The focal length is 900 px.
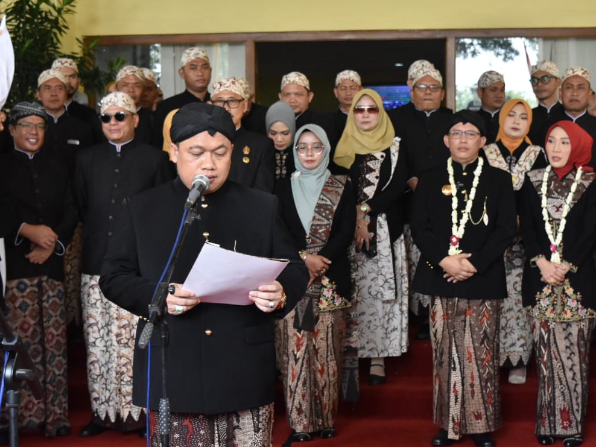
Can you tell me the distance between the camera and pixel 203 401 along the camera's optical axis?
2.70 meters

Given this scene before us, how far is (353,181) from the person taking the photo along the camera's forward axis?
209 inches

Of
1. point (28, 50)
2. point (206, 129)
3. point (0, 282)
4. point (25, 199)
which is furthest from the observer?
point (28, 50)

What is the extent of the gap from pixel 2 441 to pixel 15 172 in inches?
59.4

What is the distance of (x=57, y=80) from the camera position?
6.14m

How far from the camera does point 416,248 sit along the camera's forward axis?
18.9 ft

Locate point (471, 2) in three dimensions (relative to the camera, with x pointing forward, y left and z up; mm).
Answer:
(7696, -1484, 1894)

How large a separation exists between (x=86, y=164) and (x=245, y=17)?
10.4ft

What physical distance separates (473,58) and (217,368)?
5727 mm

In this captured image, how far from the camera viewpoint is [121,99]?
16.7 ft

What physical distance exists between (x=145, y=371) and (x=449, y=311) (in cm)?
238

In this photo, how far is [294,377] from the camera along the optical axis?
4.98 metres

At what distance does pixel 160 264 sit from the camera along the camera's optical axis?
2.75 m

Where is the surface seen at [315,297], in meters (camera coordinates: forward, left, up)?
(4.93, -0.09, -0.40)

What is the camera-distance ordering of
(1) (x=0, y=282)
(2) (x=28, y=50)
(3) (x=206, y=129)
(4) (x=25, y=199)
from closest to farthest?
(3) (x=206, y=129) → (1) (x=0, y=282) → (4) (x=25, y=199) → (2) (x=28, y=50)

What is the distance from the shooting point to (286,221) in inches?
196

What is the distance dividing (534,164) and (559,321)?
1.05m

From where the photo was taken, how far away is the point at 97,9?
7.96 metres

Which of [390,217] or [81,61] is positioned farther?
[81,61]

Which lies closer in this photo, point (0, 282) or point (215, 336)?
point (215, 336)

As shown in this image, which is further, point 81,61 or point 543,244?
point 81,61

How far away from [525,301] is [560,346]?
304 millimetres

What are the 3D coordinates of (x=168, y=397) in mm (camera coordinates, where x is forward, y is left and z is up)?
(2661, 382, -510)
